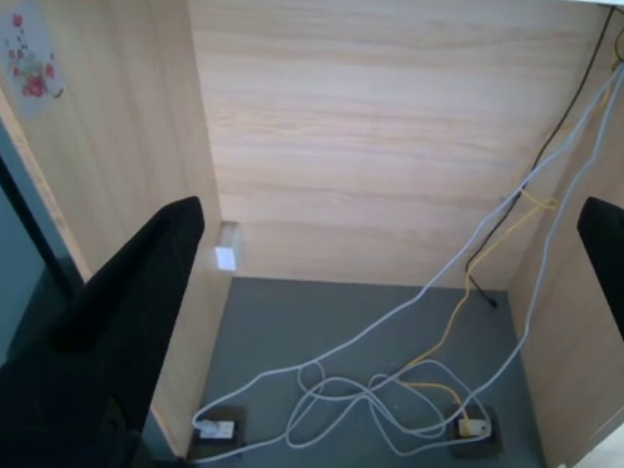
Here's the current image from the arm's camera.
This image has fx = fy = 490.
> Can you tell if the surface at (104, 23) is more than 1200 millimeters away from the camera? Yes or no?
no
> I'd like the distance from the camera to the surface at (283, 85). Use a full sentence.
The z-distance from the camera to the surface at (283, 85) is 879 millimeters.
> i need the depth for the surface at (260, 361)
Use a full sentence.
The camera is separated from the surface at (260, 361) by 1112 millimeters.
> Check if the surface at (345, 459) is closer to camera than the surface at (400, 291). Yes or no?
yes
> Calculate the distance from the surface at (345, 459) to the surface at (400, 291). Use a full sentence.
In the real scene, the surface at (345, 459) and the surface at (400, 291) are separated by 403 millimeters, point to point.
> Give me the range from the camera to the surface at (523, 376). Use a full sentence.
The camera's distance to the surface at (523, 376) comes out to 1090 millimeters.
